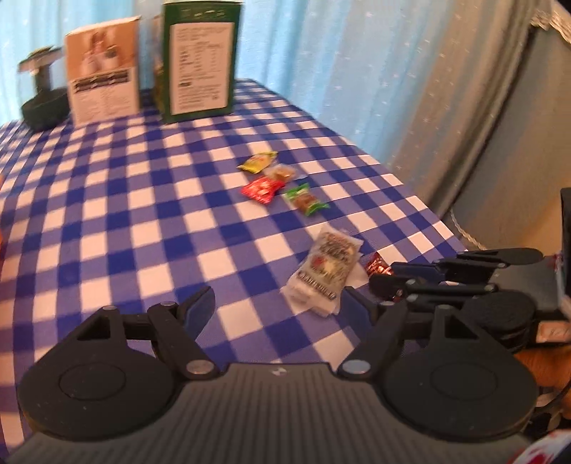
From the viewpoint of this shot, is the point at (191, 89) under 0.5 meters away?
yes

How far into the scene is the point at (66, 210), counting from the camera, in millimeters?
approx. 231 millimeters

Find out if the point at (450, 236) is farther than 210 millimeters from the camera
yes

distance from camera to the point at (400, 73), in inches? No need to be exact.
approx. 29 inches

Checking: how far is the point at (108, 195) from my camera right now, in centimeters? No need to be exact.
approx. 26 centimeters

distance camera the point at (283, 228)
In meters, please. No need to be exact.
approx. 0.27 meters

